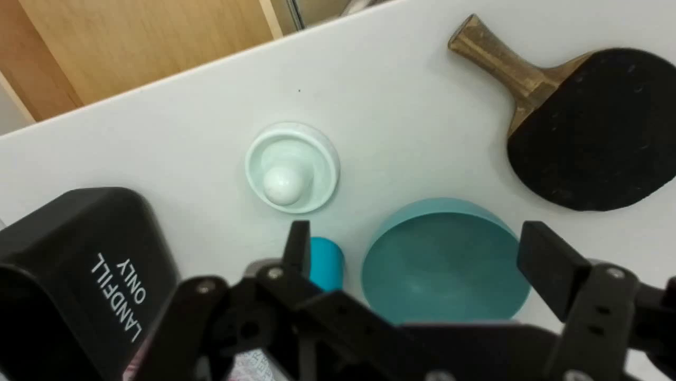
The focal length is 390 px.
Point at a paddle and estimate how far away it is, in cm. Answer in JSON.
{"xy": [587, 133], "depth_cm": 36.3}
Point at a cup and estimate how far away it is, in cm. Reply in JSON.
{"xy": [326, 259], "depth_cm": 44.4}
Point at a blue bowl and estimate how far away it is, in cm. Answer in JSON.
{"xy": [443, 259], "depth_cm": 46.5}
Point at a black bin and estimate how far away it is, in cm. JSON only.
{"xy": [111, 248], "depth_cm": 41.5}
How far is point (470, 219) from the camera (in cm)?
43.0
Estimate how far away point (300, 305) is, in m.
0.095
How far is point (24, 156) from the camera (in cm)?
47.5
